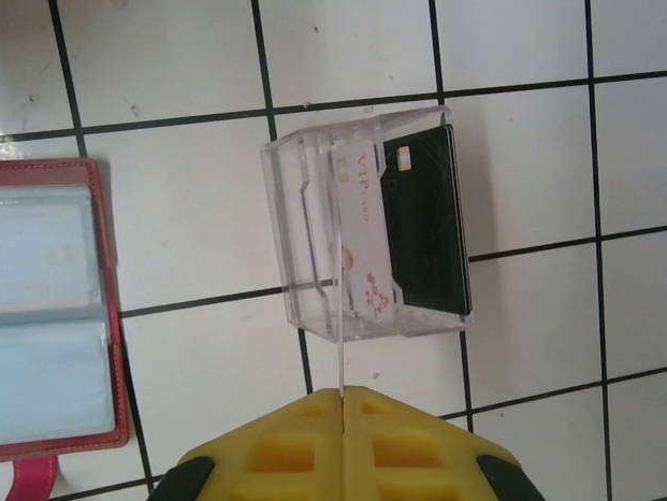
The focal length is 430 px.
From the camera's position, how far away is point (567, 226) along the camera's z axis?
27.1 centimetres

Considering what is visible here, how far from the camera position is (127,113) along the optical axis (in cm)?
22.2

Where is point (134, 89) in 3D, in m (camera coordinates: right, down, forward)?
(-0.104, -0.084, 0.222)

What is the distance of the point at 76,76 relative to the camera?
0.216 metres

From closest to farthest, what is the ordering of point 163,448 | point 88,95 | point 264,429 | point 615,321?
point 264,429 → point 88,95 → point 163,448 → point 615,321

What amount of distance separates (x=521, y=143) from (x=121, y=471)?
1.007 ft

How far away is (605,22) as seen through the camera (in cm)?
26.1

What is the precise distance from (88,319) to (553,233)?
0.915 ft

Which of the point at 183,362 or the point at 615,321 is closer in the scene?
the point at 183,362

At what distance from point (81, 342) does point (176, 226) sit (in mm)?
79

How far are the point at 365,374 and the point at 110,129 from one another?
199 millimetres

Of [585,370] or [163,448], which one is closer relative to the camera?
[163,448]

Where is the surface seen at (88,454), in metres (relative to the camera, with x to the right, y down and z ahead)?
(-0.139, 0.115, 0.237)

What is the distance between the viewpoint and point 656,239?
0.929 ft

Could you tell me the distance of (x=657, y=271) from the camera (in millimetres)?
286

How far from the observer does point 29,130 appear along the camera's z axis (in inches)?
8.48

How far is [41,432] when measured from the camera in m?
0.226
